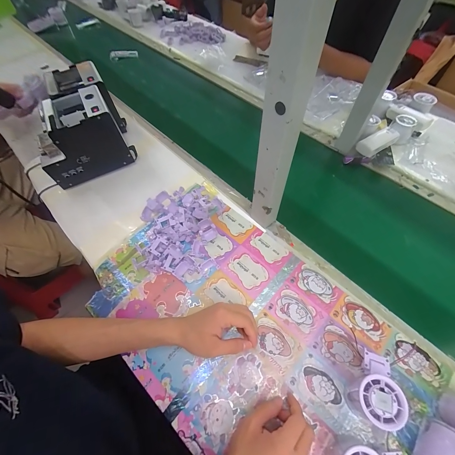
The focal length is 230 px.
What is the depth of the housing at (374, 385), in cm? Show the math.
Endpoints: (378, 355), (378, 428)
Physical span ≈ 10.5 cm
Span in the image = 428 - 355 = 73 px
Distance = focal length × physical span / span in the image = 230 × 10.5 / 73 = 33.1 cm
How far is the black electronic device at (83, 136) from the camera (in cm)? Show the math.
Endpoints: (41, 153), (125, 123)
Physical span ≈ 22.1 cm
Span in the image = √((125 - 41)² + (153 - 123)²) = 89 px
Distance = focal length × physical span / span in the image = 230 × 22.1 / 89 = 57.1 cm
